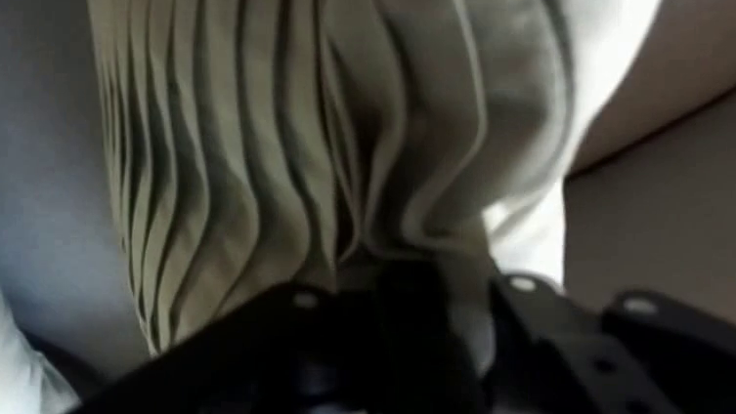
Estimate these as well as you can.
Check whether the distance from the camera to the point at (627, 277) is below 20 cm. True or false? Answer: False
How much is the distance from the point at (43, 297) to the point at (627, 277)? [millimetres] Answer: 401 mm
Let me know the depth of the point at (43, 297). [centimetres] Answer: 49.3 cm
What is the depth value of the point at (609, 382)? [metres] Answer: 0.100 m
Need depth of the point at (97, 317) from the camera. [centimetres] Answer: 52.1 cm
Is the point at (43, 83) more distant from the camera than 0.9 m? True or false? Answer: False
